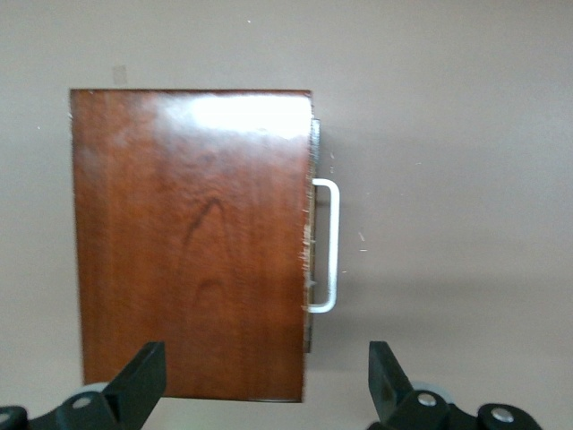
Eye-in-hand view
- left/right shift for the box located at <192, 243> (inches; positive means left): 3.7
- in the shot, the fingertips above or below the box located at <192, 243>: below
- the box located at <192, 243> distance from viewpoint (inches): 14.8
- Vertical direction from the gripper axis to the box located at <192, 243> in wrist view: up
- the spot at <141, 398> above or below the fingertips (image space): below
